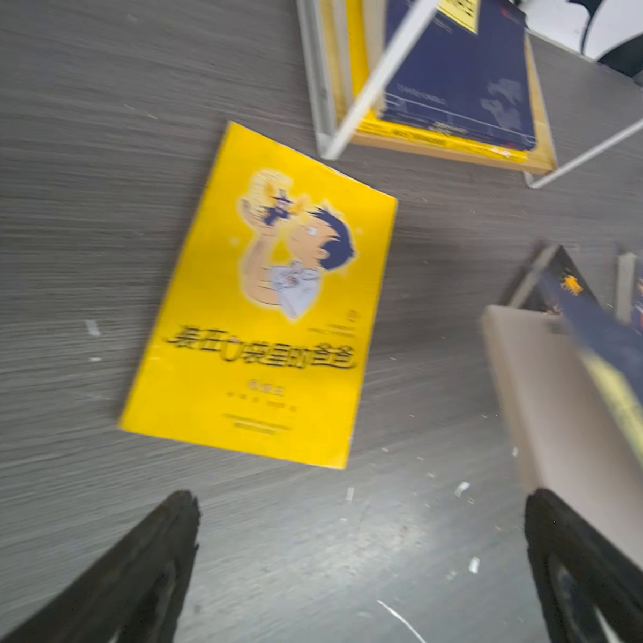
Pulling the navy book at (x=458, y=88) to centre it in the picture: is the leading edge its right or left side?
left
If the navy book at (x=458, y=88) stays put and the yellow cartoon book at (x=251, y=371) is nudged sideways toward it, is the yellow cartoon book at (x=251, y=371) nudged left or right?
right
